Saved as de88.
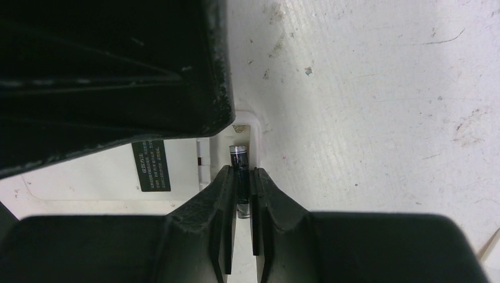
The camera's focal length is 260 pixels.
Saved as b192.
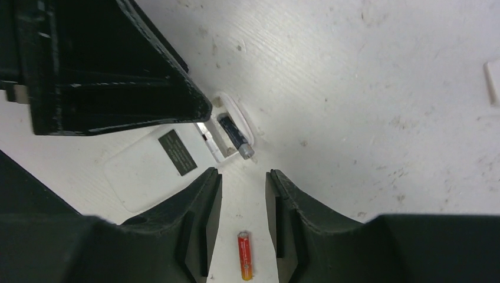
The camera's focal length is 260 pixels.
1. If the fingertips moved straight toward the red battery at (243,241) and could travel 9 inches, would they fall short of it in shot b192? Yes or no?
no
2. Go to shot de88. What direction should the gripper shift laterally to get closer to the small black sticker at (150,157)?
left
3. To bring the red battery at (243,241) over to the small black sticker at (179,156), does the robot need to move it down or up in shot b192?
up
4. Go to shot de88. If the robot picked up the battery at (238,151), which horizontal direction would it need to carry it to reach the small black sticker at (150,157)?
left
